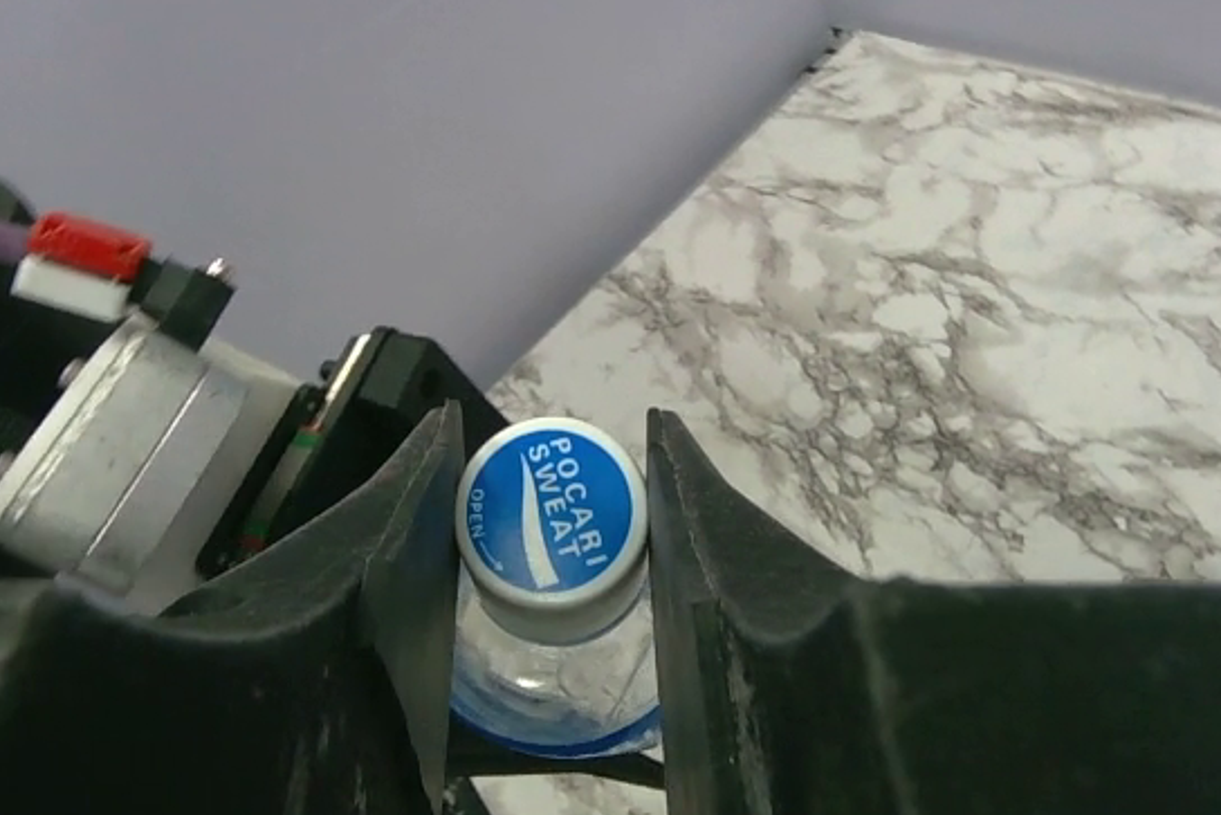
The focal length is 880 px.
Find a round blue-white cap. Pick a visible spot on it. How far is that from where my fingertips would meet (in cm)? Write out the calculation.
Where the fingertips would meet: at (564, 432), depth: about 14.9 cm
Round blue-white cap: at (551, 524), depth: about 12.6 cm
Forward = object depth - fingertip depth = 12.6 - 14.9 = -2.3 cm
Right of the fingertips: about -0.1 cm
Down from the fingertips: about 1.0 cm
Total distance = sqrt(forward^2 + right^2 + down^2) = sqrt((-2.3)^2 + (-0.1)^2 + 1.0^2) = 2.5 cm
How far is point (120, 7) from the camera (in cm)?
54.6
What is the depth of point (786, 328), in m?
0.70
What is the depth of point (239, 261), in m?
0.66
